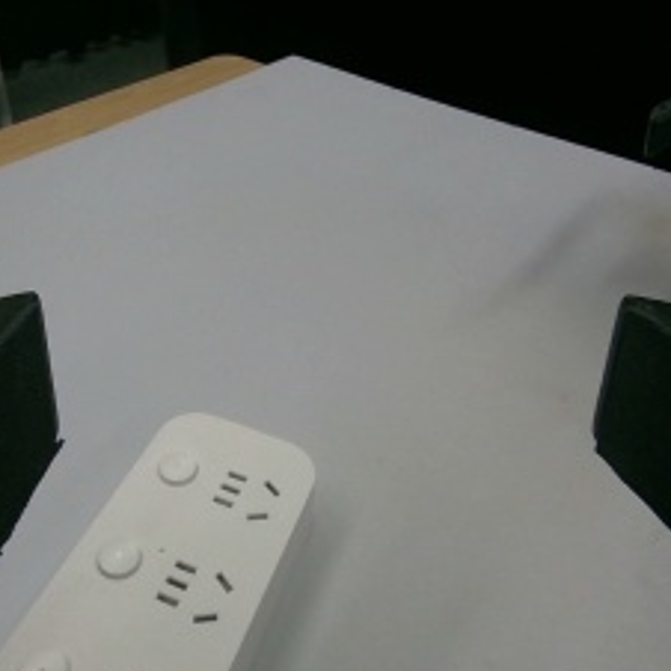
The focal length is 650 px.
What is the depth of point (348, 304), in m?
0.386
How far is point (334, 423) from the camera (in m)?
0.315
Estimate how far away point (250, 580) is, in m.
0.220
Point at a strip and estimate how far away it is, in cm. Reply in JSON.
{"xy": [155, 571], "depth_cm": 22.1}
